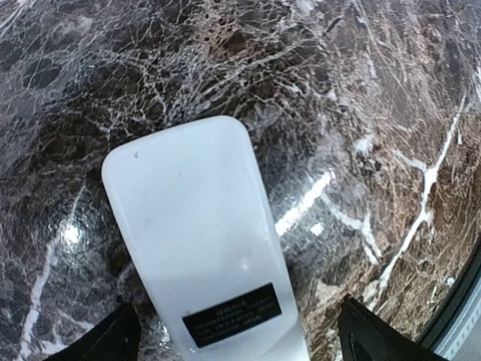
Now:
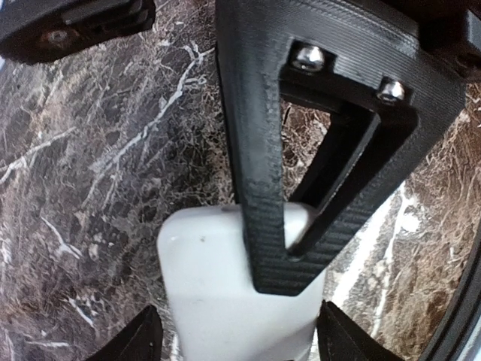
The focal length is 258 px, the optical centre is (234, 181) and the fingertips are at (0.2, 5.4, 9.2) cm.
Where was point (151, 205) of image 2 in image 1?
[55, 61]
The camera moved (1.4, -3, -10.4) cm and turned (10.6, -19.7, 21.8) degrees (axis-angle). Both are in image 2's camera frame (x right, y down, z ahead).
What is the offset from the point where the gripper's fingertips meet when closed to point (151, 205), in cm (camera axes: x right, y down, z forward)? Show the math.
Match in image 1: (55, 61)
Lens distortion: too large to triangulate
Depth by eye ≈ 21.5 cm
Right of the camera ≈ -7.2 cm
Down from the camera ≈ 2.1 cm
From the fingertips = (right, down, depth) - fingertips = (-7.2, 2.1, 21.5) - (0.2, 5.4, 9.2) = (-7.4, -3.3, 12.3) cm
Is that point where the fingertips would close? no
